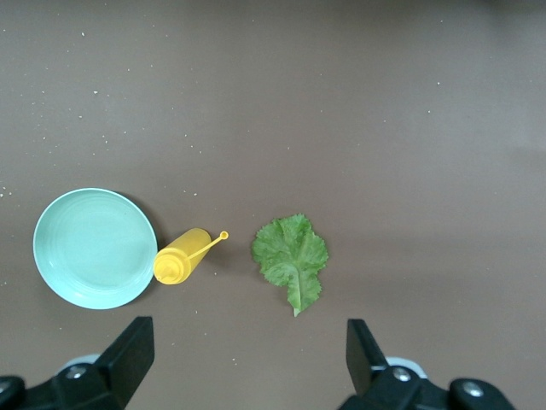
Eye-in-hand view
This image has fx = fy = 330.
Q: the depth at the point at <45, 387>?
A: 10.3 cm.
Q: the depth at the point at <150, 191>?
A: 53.7 cm.
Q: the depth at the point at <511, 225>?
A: 55.0 cm.
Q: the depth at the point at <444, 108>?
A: 52.5 cm.
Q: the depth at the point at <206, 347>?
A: 57.2 cm.
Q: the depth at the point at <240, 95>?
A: 52.0 cm.
